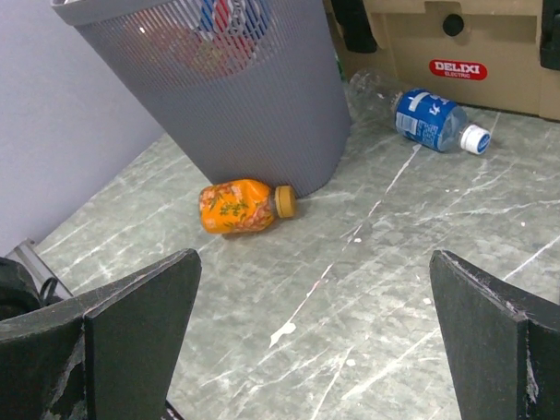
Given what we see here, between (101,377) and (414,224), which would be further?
(414,224)

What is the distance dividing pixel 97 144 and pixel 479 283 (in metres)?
0.779

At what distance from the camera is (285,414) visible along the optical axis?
0.368 m

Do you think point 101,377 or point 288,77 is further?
point 288,77

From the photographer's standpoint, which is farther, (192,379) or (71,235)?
(71,235)

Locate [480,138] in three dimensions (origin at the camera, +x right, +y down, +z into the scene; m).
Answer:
(0.233, -0.083, 0.440)

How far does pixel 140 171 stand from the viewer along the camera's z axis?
760 millimetres

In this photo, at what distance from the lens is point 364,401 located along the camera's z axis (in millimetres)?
345

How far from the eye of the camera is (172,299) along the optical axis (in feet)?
0.432

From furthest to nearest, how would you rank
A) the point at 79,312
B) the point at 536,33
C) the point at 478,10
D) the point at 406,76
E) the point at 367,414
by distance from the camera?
1. the point at 406,76
2. the point at 478,10
3. the point at 536,33
4. the point at 367,414
5. the point at 79,312

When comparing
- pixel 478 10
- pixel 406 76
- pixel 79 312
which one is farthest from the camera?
pixel 406 76

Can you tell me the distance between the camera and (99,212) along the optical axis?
722 millimetres

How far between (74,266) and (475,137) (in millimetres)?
601

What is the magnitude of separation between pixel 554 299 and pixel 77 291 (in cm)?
60.1

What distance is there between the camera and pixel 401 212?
18.15 inches

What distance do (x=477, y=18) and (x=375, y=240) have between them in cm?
27.1

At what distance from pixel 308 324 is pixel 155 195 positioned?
386 mm

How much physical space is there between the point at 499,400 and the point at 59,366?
0.091 metres

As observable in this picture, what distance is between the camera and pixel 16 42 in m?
0.645

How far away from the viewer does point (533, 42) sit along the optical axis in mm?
393

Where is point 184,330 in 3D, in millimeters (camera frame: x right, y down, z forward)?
(-32, 41, 141)

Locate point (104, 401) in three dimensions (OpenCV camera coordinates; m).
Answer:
(-0.039, 0.043, 0.094)

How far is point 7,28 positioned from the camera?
633 mm
